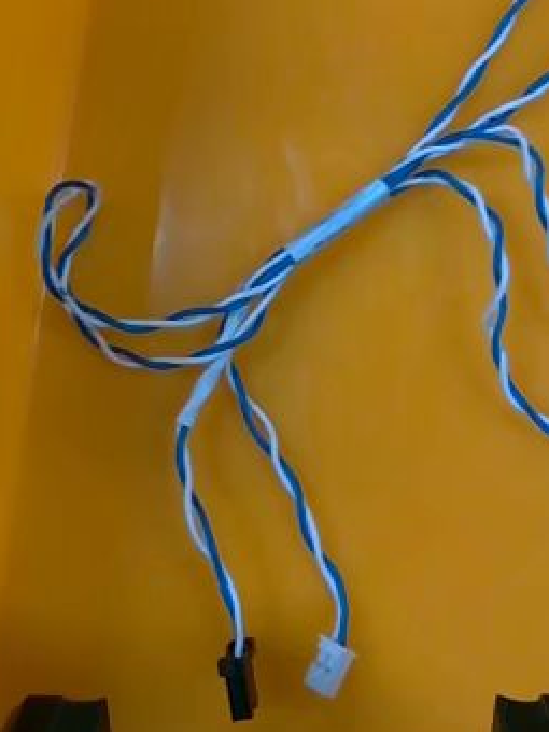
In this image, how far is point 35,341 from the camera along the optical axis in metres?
0.151

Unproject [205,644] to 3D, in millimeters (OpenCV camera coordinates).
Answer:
(-12, 47, 149)

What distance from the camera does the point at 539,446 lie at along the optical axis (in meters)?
0.141

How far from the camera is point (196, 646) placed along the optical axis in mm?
149

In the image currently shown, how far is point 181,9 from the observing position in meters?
0.149

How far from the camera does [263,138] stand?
14.7cm

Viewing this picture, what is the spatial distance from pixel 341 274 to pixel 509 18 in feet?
0.173

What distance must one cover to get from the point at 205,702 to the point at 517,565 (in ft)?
0.190

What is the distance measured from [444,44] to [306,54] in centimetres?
2.4

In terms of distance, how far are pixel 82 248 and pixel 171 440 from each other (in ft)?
0.122

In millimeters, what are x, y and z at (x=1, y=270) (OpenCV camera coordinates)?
(-44, -16, 139)

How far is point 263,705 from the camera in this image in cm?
14.8

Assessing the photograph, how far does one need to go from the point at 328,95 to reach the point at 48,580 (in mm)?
98

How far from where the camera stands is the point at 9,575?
0.153 m

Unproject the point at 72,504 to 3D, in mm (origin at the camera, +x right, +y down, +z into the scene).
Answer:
(-35, 24, 151)

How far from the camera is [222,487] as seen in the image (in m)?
0.148

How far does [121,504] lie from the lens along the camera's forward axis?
15.0 cm
